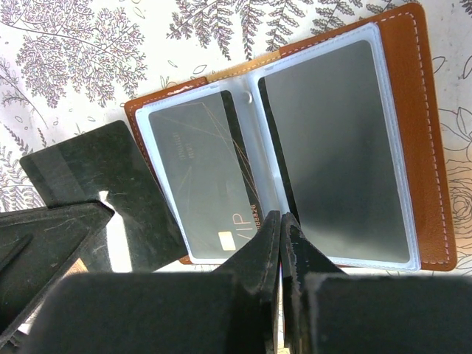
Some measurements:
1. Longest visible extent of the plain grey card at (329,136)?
8.5 centimetres
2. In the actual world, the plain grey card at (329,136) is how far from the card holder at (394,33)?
4.4 centimetres
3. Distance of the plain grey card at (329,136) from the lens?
13.0 centimetres
